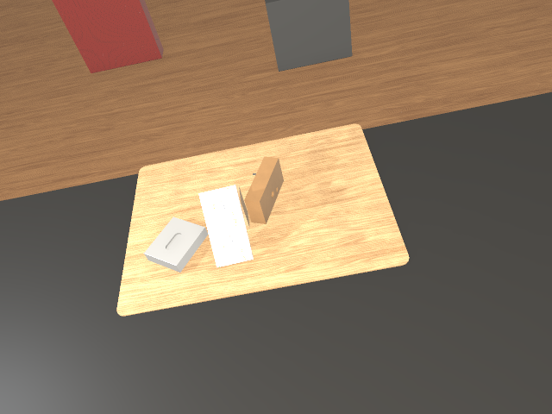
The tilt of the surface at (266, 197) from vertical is 1°.
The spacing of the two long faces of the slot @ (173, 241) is 0.016 m.
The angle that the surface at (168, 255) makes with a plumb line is 90°.
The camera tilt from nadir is 43°.
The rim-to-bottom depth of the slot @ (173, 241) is 0.004 m.
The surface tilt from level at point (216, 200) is 47°.
